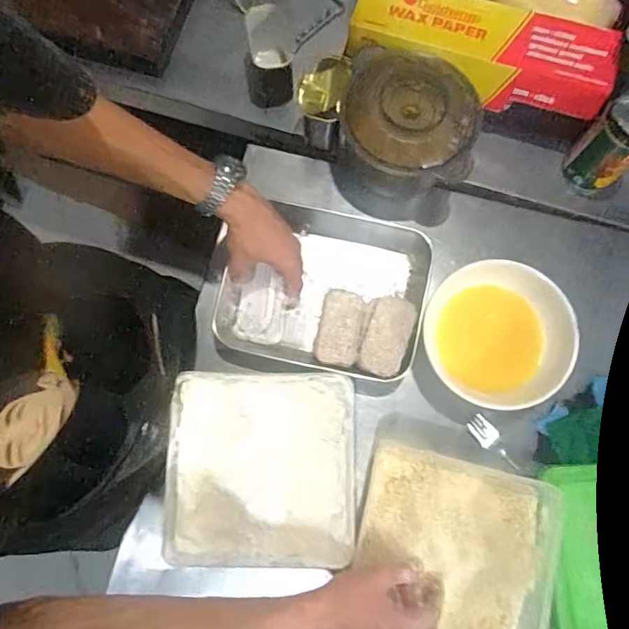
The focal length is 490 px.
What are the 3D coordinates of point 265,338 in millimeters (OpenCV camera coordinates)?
(-64, 32, 641)

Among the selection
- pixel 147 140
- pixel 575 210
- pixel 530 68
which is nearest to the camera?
pixel 147 140

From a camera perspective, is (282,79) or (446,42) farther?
(282,79)

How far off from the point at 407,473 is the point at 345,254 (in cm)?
29.6

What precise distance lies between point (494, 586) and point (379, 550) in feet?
0.475

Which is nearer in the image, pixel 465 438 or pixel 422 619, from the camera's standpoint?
pixel 422 619

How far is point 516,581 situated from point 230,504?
34.0 cm

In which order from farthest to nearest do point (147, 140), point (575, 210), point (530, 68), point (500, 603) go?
point (575, 210) → point (530, 68) → point (500, 603) → point (147, 140)

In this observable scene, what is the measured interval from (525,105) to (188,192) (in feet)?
1.548

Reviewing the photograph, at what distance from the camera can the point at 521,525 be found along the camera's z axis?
22.82 inches

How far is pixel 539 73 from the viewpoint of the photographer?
0.626m

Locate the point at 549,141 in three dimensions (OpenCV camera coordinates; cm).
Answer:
(32.8, -24.1, 67.9)

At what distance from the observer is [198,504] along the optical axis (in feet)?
1.872

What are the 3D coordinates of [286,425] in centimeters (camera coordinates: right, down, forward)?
(-3.5, 13.6, 59.6)

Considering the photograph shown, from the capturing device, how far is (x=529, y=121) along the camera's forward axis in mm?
670

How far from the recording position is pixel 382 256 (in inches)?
26.08

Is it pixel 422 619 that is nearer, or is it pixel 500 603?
pixel 422 619

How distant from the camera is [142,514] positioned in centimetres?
59.4

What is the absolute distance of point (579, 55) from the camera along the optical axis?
61.8cm

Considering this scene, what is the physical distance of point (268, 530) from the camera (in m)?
0.560

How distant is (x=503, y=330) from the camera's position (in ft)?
1.962

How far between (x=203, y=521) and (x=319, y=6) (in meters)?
0.771

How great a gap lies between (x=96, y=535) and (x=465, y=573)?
1.448ft
